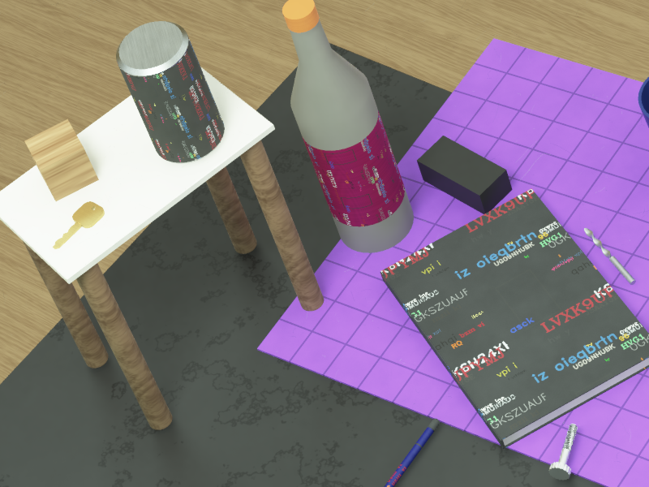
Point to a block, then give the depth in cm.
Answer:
(62,160), 232.7 cm

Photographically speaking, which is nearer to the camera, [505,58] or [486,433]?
[486,433]

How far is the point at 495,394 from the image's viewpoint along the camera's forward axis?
238.4cm

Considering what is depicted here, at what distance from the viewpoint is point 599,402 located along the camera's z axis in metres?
2.366

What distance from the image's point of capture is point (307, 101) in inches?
95.07

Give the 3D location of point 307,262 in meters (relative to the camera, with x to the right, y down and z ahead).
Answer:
(-0.016, 0.018, 2.484)

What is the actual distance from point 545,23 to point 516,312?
1319 mm

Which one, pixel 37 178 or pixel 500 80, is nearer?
pixel 37 178

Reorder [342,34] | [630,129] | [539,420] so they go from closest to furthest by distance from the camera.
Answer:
[539,420]
[630,129]
[342,34]

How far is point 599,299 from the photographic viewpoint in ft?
7.958

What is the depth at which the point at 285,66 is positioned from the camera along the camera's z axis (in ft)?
12.389

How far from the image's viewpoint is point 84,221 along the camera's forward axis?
2.325 m

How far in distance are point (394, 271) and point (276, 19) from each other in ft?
4.550

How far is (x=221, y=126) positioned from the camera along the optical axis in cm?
234.7

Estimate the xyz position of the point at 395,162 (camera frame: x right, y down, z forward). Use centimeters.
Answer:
(6.8, -7.8, 251.4)

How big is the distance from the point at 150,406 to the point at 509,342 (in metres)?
0.340

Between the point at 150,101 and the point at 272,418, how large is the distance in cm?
35.0

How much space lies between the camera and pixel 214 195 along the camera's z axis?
8.312ft
